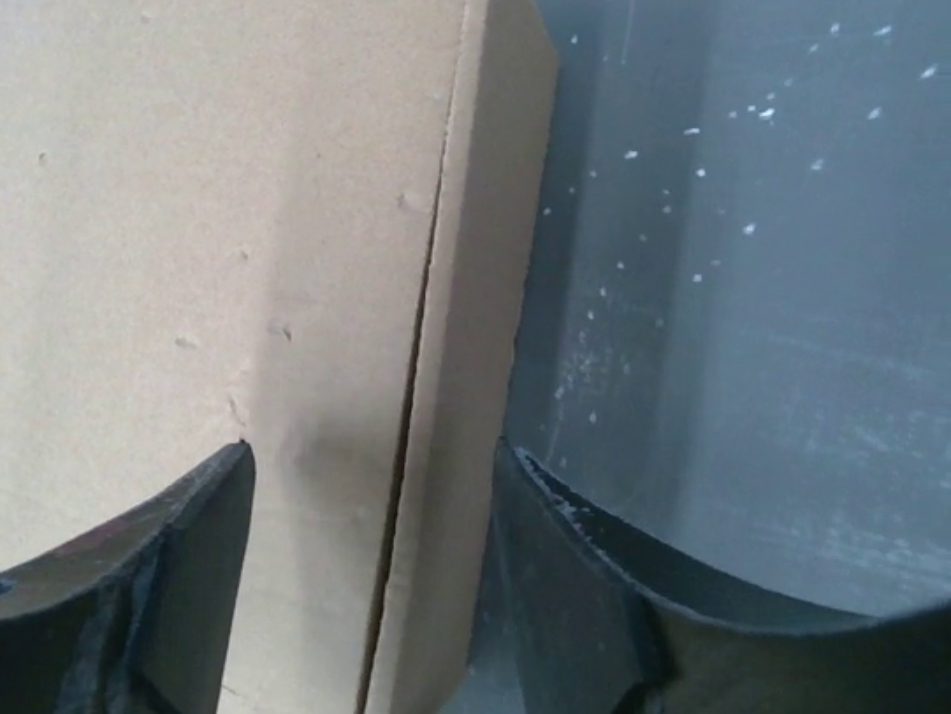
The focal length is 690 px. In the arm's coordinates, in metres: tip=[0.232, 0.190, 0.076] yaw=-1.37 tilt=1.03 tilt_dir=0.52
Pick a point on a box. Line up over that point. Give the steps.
Box: at (169, 208)
Going straight down, the gripper lands at: (373, 458)
Offset right in the picture ≈ -0.059 m
Offset up in the picture ≈ 0.062 m
Picture right, in the arm's axes = (cos(yaw), sin(yaw)) = (cos(-1.37), sin(-1.37)) = (0.199, -0.980)
Picture up, in the arm's axes = (-sin(yaw), cos(yaw)) = (0.980, 0.199)
Move = offset right × picture right + offset up × picture up = -0.059 × (0.199, -0.980) + 0.062 × (0.980, 0.199) = (0.049, 0.070) m
Target = tip + move = (0.232, 0.190) + (0.049, 0.070) = (0.281, 0.260) m
Length of the move = √(0.049² + 0.070²) = 0.085 m
Lined up to begin with (within 0.02 m)? 0.085 ≥ 0.02, so no
